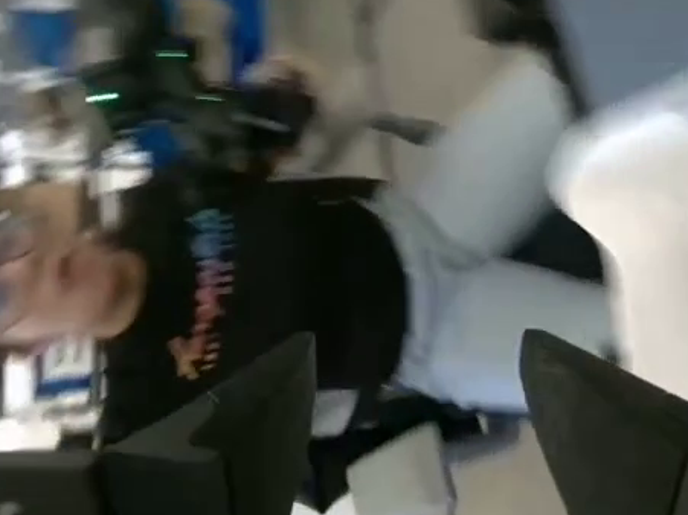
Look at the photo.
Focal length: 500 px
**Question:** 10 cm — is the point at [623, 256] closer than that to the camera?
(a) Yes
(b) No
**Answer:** (b) No

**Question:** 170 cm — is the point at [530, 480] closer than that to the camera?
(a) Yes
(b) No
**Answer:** (a) Yes

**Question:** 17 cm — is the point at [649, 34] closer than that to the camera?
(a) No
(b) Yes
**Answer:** (a) No

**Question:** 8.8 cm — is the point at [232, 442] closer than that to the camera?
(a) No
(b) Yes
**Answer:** (b) Yes

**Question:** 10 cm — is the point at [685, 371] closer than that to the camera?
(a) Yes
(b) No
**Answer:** (b) No

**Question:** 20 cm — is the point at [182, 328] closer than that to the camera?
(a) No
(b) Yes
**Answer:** (a) No

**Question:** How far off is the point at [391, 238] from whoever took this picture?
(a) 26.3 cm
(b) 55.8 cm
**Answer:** (b) 55.8 cm

